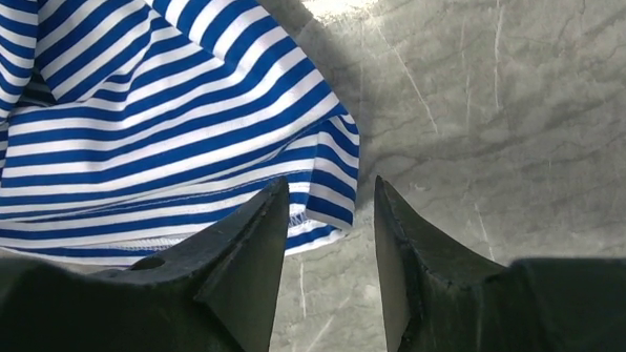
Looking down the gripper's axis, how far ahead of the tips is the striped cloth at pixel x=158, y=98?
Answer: 4 centimeters
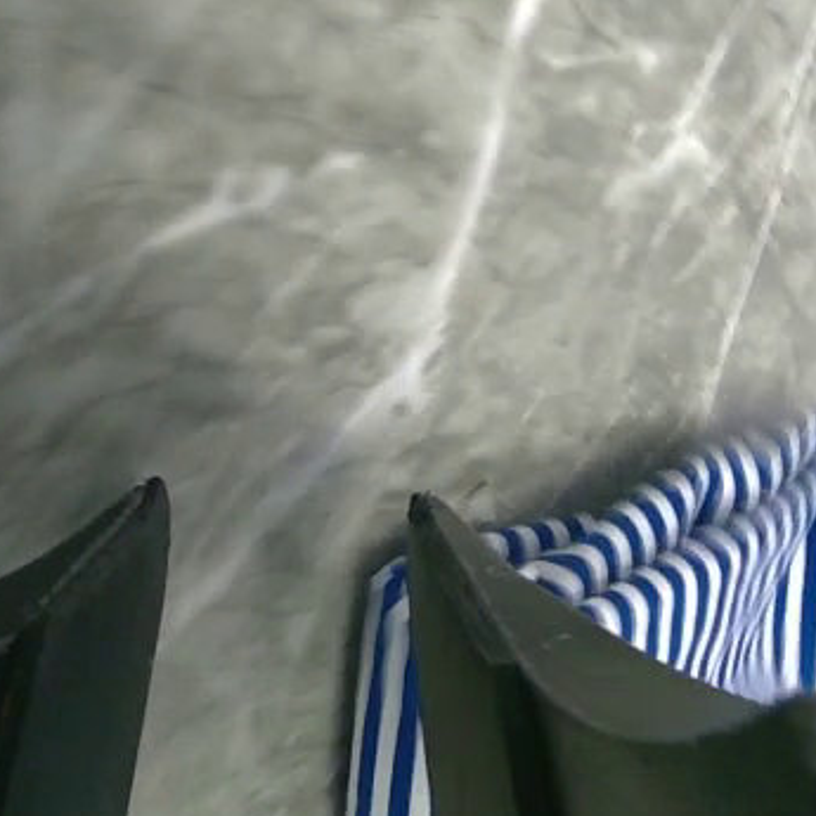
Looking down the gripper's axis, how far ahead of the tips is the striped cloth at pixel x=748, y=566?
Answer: 5 centimeters
